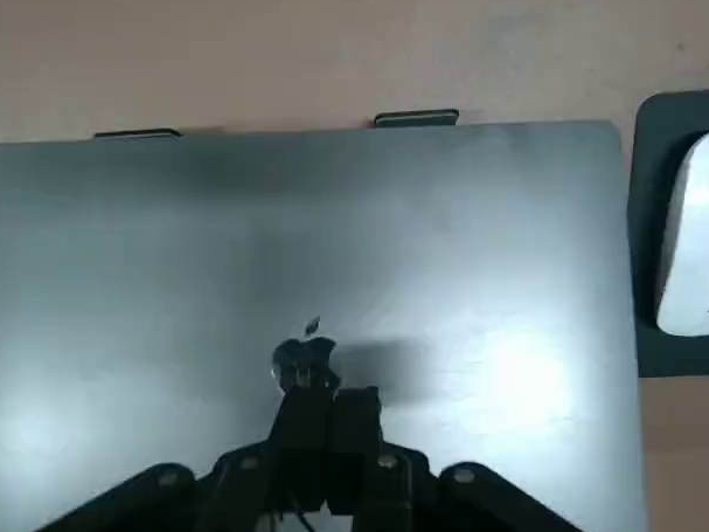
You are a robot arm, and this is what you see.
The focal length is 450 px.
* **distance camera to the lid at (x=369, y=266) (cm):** 20.8
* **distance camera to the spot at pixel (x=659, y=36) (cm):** 21.7
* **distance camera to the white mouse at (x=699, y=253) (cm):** 22.4
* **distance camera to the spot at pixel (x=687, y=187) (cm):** 21.7
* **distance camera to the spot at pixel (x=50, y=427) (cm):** 21.1
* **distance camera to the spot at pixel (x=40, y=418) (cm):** 21.1
